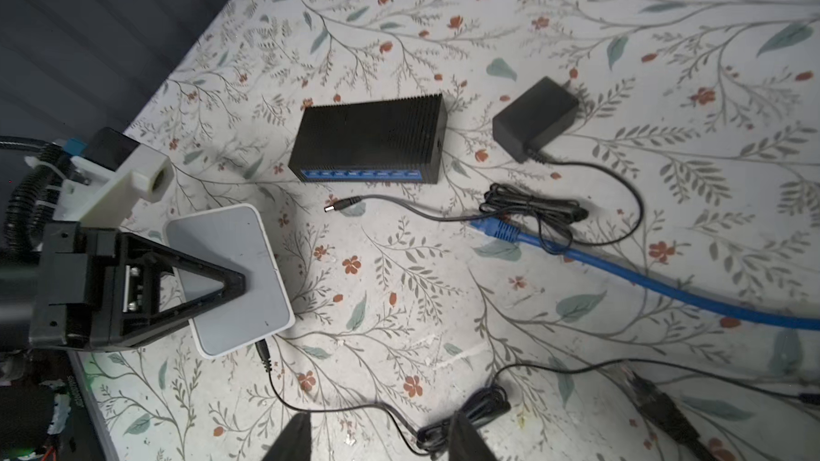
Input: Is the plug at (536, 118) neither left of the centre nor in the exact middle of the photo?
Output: yes
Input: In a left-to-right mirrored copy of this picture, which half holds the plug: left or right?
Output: left
